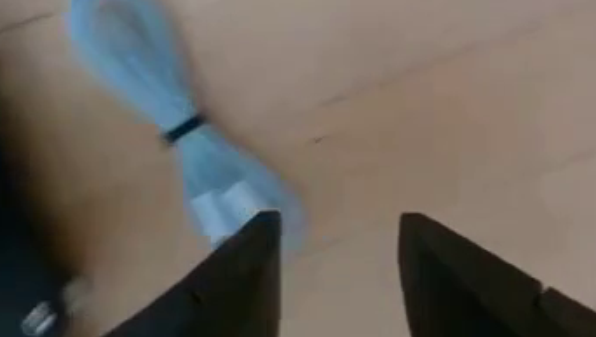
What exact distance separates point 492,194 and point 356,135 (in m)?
0.05

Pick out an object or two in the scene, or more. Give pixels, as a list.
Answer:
- bundled cord (173, 131)

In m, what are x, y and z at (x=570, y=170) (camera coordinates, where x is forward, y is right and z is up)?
(0.182, 0.086, 0.000)

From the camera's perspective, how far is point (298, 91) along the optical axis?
7.20 inches

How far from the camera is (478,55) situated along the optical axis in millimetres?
177

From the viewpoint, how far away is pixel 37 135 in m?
0.19

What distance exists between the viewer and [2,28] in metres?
0.19

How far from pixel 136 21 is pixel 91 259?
0.08 m

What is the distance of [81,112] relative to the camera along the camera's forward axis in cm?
18.9

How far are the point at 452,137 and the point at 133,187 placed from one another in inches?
4.24

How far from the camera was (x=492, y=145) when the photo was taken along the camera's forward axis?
182 millimetres

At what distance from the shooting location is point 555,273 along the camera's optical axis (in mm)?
188

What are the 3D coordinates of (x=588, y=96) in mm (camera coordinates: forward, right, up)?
(177, 90, 22)

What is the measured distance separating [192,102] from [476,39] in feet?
0.30

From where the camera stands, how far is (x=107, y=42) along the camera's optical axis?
182mm
